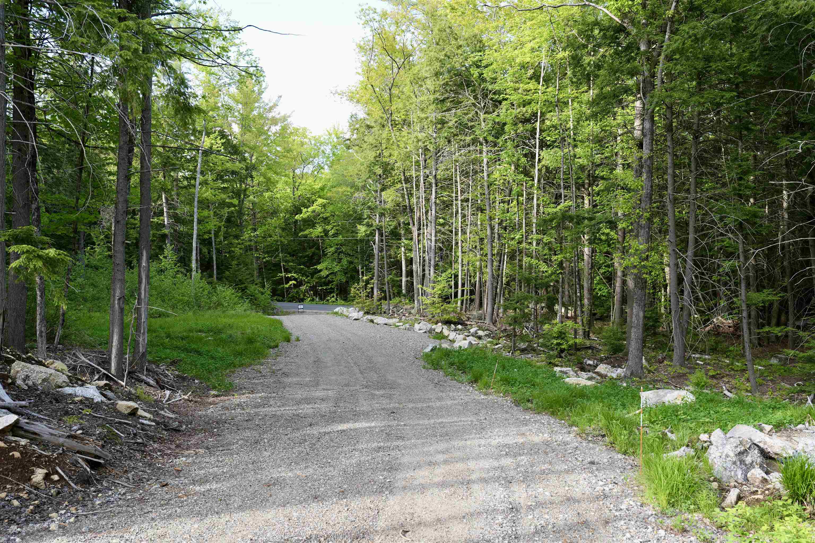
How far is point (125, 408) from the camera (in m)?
7.338
